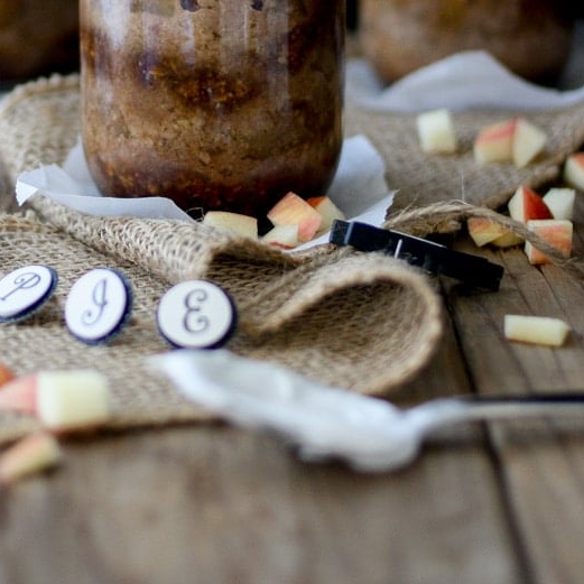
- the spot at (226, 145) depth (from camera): 24.7 inches
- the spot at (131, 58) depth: 24.9 inches
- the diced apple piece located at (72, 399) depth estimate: 20.4 inches
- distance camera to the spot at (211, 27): 24.4 inches
